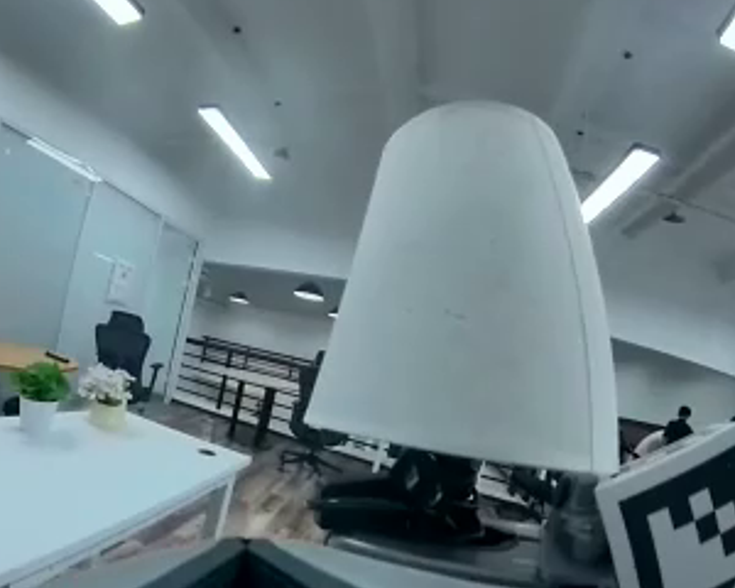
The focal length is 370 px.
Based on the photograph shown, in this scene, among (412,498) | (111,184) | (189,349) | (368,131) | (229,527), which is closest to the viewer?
(412,498)

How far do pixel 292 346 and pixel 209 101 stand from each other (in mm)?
3213

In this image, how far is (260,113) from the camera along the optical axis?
3.66 metres

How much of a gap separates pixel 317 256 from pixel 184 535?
128.37 inches

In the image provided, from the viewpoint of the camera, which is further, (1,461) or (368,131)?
(368,131)

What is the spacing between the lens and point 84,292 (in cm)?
269.0

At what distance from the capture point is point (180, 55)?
267.1 cm

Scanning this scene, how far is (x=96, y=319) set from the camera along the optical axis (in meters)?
2.85

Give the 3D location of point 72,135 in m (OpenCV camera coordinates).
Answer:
(-2.316, -1.463, 2.375)

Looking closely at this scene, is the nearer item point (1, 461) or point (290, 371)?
point (1, 461)

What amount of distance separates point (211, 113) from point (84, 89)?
1.23 m

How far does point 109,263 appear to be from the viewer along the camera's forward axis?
297.8 centimetres

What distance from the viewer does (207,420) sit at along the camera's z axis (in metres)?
3.98

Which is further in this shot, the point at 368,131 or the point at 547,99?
the point at 368,131

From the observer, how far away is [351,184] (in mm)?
4333

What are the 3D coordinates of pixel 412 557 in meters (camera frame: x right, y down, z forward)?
(0.026, 0.111, 0.141)

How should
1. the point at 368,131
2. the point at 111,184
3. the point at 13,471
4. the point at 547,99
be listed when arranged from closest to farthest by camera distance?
the point at 13,471 < the point at 111,184 < the point at 547,99 < the point at 368,131

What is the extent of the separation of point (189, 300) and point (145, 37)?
2.98m

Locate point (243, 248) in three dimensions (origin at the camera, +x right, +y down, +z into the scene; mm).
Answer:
(-1458, -582, 4333)

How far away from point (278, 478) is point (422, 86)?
145.04 inches

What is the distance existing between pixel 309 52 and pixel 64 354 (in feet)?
11.30

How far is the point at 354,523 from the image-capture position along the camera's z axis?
0.16 meters

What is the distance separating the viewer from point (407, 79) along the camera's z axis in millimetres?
3291
